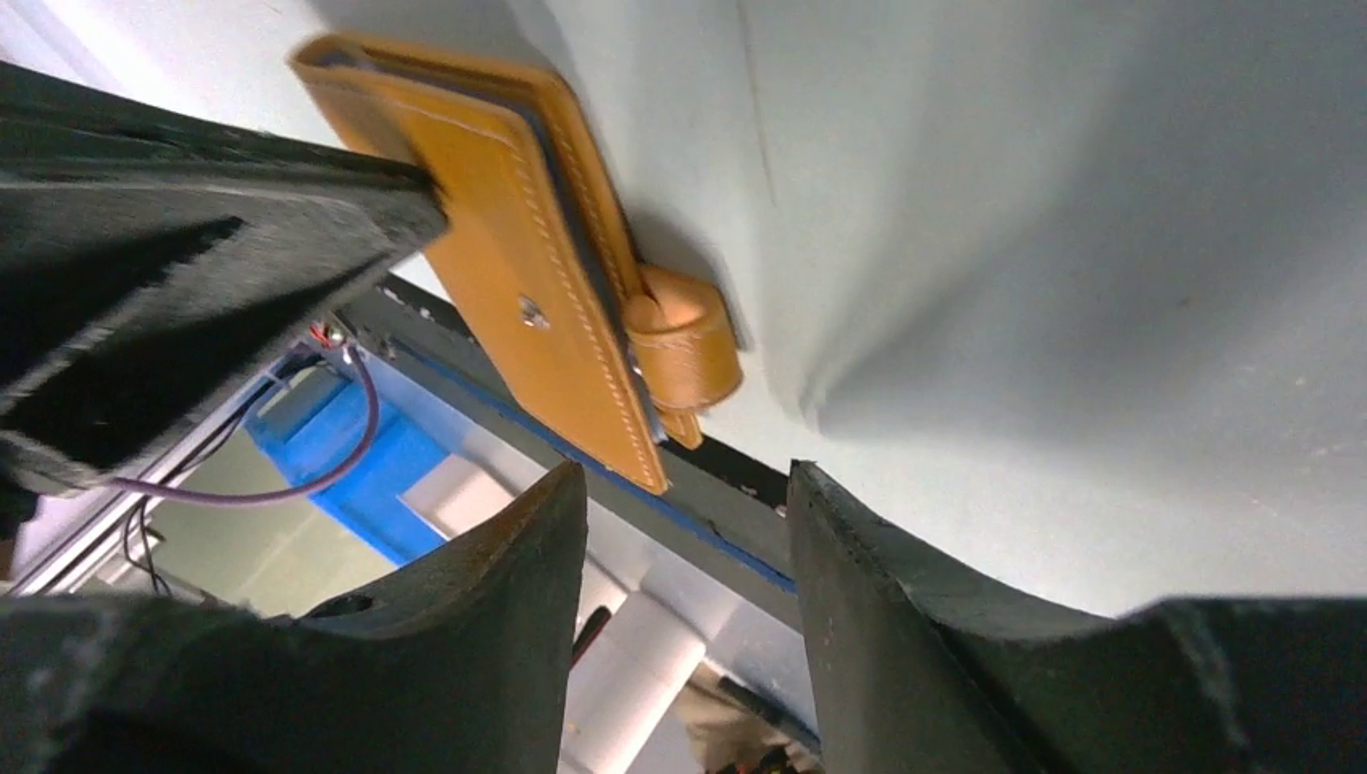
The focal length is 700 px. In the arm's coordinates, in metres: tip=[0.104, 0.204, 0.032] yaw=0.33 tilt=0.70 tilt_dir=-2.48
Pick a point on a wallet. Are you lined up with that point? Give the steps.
Wallet: pixel (500, 210)
Where the gripper would land if it went straight down: (748, 396)
Gap right in the image ≈ -0.047 m
Gap up in the image ≈ 0.044 m
Image right, in the arm's axes = (cos(yaw), sin(yaw)) = (cos(0.33), sin(0.33)) = (0.946, 0.324)
Image up, in the arm's axes = (-sin(yaw), cos(yaw)) = (-0.324, 0.946)
Move = gap right · image right + gap up · image up = -0.047 · (0.946, 0.324) + 0.044 · (-0.324, 0.946) = (-0.059, 0.026) m
New position = tip + move = (0.104, 0.204) + (-0.059, 0.026) = (0.045, 0.230) m
Length of the move = √((-0.059)² + 0.026²) = 0.064 m
Lined up (within 0.02 m)? 0.064 ≥ 0.02, so no
